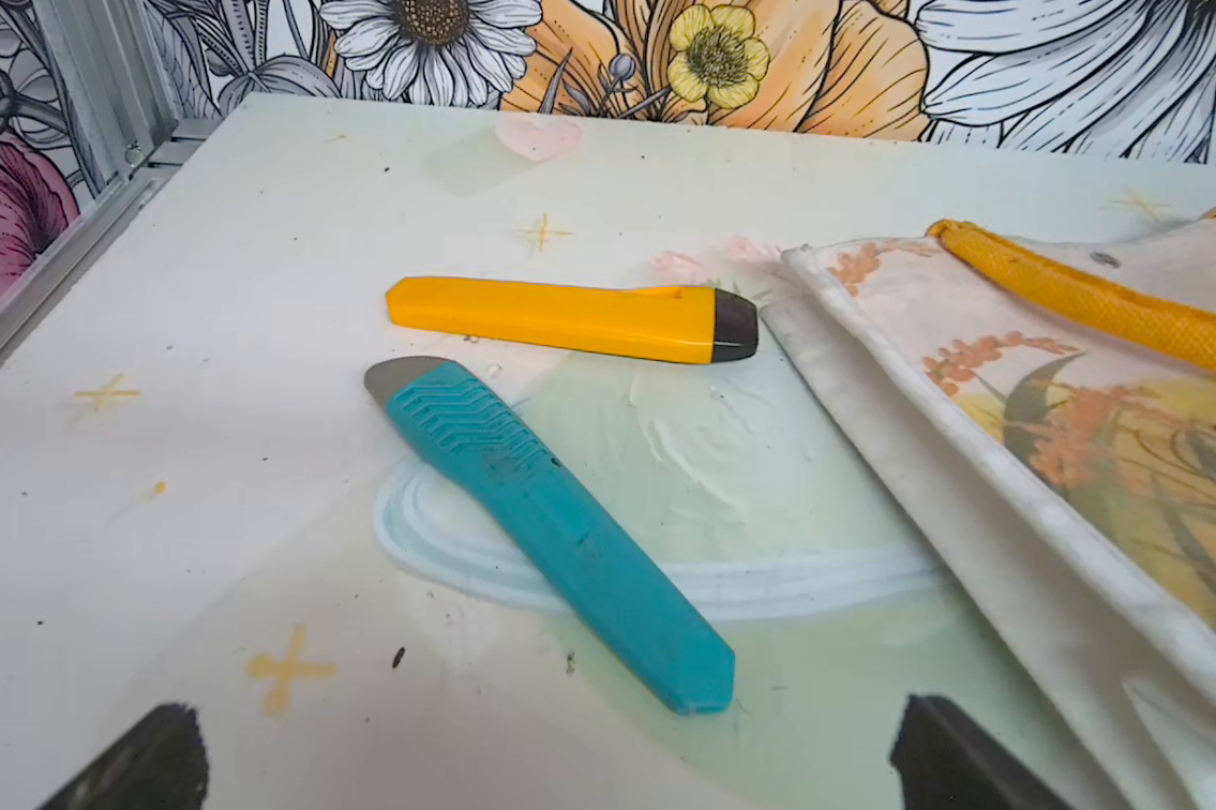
**Looking at the teal knife, how wide is it? Tell me briefly.**
Width-wise, the teal knife comes in at 2.4 centimetres.

**Please tell me how long the teal knife is. Tell me briefly.**
In real life, the teal knife is about 14.9 centimetres long.

